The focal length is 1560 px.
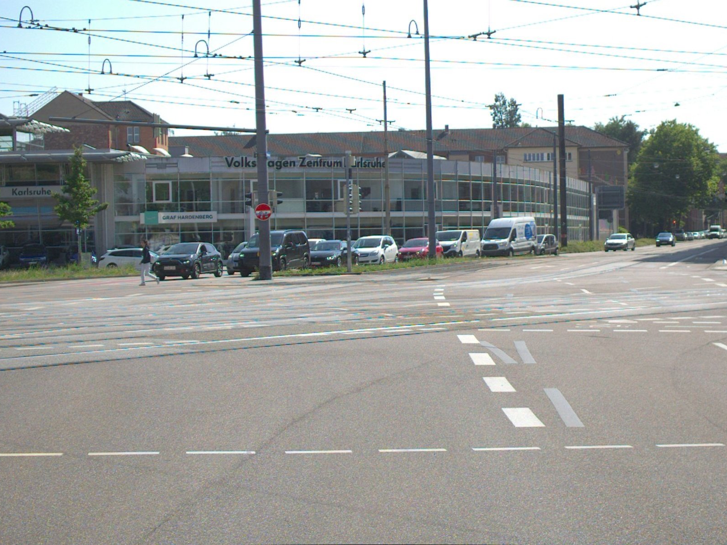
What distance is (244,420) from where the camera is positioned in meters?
13.5

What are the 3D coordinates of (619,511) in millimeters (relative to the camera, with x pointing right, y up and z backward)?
(1472, -1365, -8949)

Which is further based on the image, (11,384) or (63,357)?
(63,357)

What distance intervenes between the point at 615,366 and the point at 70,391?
21.4 feet

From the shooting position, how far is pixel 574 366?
18549 mm

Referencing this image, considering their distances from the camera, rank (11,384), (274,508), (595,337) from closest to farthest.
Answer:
(274,508)
(11,384)
(595,337)

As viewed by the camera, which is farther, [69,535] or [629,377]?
[629,377]

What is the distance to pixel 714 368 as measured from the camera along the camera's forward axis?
719 inches

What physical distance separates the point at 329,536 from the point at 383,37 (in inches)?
911

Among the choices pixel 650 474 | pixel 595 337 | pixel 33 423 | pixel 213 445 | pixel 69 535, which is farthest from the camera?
pixel 595 337

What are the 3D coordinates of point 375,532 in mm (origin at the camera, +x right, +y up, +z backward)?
(63, -1360, -8189)

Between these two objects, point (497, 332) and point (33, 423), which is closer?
point (33, 423)

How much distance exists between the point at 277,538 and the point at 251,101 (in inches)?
1746

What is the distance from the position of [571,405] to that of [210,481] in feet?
17.8

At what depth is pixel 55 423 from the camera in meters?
13.2

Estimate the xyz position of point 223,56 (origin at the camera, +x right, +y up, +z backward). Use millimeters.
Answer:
(-2912, 4468, -32501)

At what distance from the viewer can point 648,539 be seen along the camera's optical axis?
812 cm

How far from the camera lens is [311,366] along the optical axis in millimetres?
18639

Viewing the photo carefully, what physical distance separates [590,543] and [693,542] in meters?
0.60

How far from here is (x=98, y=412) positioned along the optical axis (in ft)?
46.0

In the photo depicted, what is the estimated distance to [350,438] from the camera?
482 inches

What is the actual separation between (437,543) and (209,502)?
176 cm

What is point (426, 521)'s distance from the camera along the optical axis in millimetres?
8610
